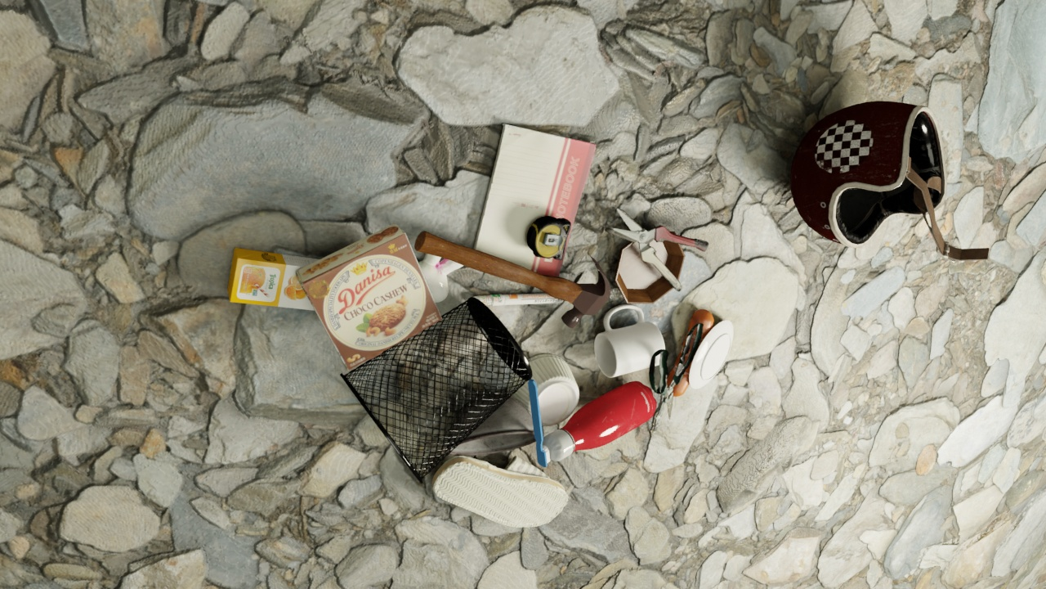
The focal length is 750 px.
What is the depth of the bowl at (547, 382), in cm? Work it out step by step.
Edge pixels: (568, 363), (542, 423)
Physical span across the line of sight ≈ 10.4 cm
Apparent span = √((568 - 542)² + (423 - 363)²) = 65 px
Distance = focal length × physical span / apparent span = 750 × 10.4 / 65 = 120.0 cm
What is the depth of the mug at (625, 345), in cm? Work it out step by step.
Edge pixels: (623, 304), (623, 375)
Physical span across the line of sight ≈ 11.6 cm
Apparent span = 375 - 304 = 71 px
Distance = focal length × physical span / apparent span = 750 × 11.6 / 71 = 122.5 cm
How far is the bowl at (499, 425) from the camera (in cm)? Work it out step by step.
Edge pixels: (450, 452), (531, 425)
Physical span across the line of sight ≈ 13.1 cm
Apparent span = √((531 - 450)² + (452 - 425)²) = 85 px
Distance = focal length × physical span / apparent span = 750 × 13.1 / 85 = 115.6 cm
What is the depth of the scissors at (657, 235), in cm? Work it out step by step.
Edge pixels: (615, 210), (708, 245)
Physical span across the line of sight ≈ 15.5 cm
Apparent span = √((708 - 615)² + (245 - 210)²) = 99 px
Distance = focal length × physical span / apparent span = 750 × 15.5 / 99 = 117.4 cm
